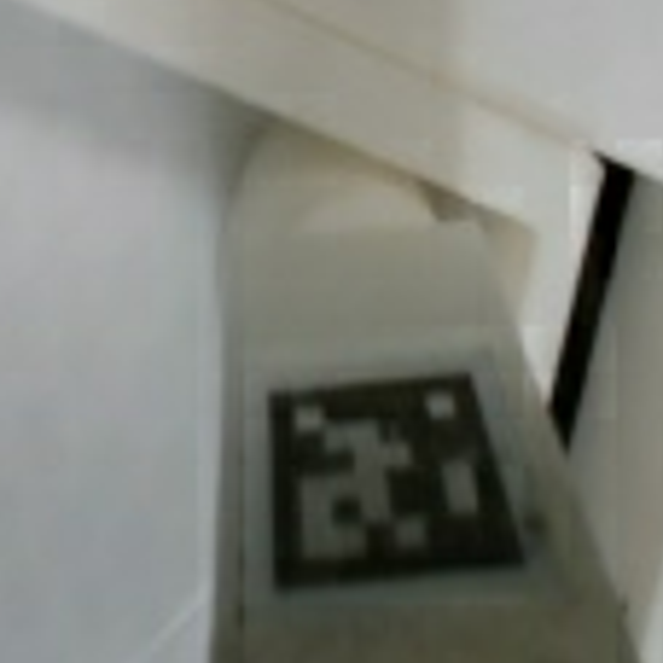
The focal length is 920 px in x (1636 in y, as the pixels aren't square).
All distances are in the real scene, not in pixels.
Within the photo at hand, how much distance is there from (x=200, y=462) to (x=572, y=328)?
0.063 m

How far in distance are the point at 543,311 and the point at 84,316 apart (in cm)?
6.8

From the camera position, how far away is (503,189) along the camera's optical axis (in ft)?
0.390

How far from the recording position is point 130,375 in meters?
0.143

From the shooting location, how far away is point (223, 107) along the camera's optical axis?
0.445 feet

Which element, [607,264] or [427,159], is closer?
[427,159]

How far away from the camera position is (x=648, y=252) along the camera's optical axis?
0.145 m

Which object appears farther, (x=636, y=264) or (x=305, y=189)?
(x=636, y=264)

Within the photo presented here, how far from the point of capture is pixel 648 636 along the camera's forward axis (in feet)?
0.448

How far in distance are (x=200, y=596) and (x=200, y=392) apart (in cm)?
2.1

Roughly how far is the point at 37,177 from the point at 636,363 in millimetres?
93

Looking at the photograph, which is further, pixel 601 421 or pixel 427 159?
pixel 601 421

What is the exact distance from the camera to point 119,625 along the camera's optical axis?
0.499ft

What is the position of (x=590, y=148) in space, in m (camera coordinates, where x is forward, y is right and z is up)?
(0.119, 0.034, 0.013)

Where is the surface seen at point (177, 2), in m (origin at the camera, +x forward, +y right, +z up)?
(0.108, -0.018, 0.022)

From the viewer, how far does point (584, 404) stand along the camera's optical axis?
15.7cm

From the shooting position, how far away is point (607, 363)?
0.499ft

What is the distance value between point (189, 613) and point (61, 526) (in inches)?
0.88

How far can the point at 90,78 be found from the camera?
5.20 inches

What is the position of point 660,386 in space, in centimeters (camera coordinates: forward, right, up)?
(13.9, 5.0, -0.5)

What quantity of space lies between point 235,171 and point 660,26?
61 millimetres
